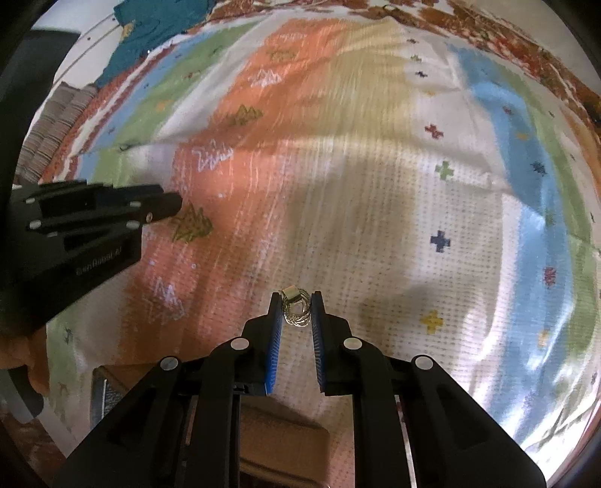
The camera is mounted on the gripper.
### The spot at x=294, y=201 — depth? Tell me briefly.
Roughly 0.169 m.

### Taking depth into account, what's the distance between the spot at x=219, y=181 and the spot at x=269, y=131? Tell me briefly.
It's about 0.064 m.

### What's the depth of the spot at x=219, y=181 in this frame? Tell me briefly.
It's about 0.179 m away.

### How long would a straight line from the spot at x=132, y=331 to the spot at x=261, y=408 be? Tell me briefly.
~0.119 m

### Which is the closer of the two, the spot at x=269, y=131 or the spot at x=254, y=417? Tell me briefly.
The spot at x=254, y=417 is the nearer one.

### Please compute the straight-line distance between the spot at x=130, y=133 and the spot at x=254, y=417. Tell me briefly.
The distance is about 0.358 m.

### For this image, determine the depth of the spot at x=261, y=408. Tell me briefly.
Around 0.126 m.

### distance camera the spot at x=132, y=331
Tell me briefly.
0.143 m from the camera.

